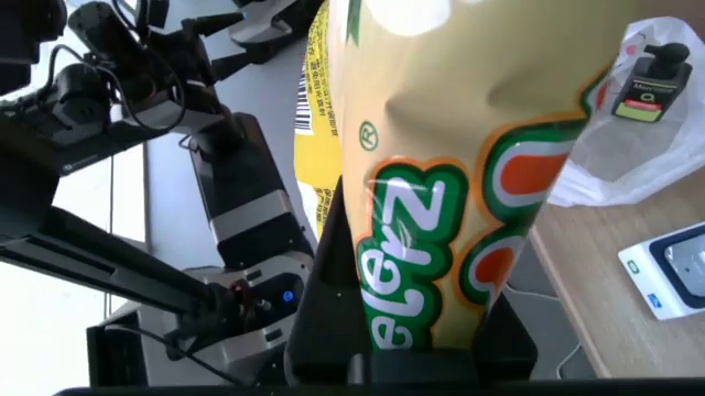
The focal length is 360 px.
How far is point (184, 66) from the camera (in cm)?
53.2
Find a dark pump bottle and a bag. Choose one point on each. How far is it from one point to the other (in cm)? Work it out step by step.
Dark pump bottle: at (659, 76), depth ≈ 48.4 cm
Bag: at (632, 155), depth ≈ 53.1 cm
Difference across the image ≈ 10.3 cm
Depth difference = 53.1 - 48.4 = 4.7 cm
Straight-line distance = sqrt(difference across the image^2 + depth difference^2) = sqrt(10.3^2 + 4.7^2) = 11.3 cm
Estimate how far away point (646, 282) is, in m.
0.457
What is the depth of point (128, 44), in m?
0.470
